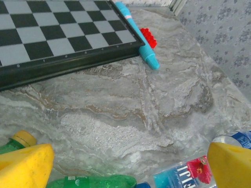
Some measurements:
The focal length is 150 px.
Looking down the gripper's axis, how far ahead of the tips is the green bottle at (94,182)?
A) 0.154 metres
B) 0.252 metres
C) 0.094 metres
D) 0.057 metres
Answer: D) 0.057 metres
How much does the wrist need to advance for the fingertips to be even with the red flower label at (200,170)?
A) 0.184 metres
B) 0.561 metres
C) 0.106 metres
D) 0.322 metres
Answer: C) 0.106 metres
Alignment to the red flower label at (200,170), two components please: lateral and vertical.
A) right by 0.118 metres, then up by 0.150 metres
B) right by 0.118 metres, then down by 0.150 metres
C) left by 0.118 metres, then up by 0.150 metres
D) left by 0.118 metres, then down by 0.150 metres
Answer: B) right by 0.118 metres, then down by 0.150 metres
